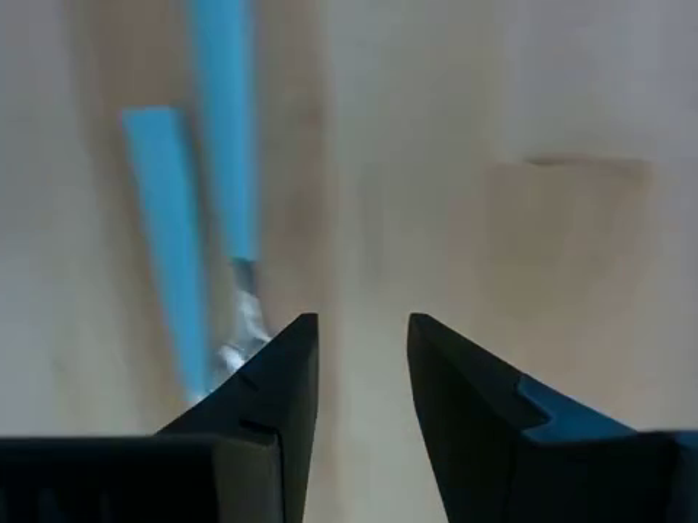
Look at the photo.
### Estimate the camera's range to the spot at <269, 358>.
8.0 centimeters

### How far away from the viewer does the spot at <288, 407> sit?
6.4 centimeters

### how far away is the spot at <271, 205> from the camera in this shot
14.2 centimeters

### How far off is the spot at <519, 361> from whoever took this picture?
14.6 centimeters

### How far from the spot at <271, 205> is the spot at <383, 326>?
5.0 centimeters

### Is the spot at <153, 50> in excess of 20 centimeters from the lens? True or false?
false

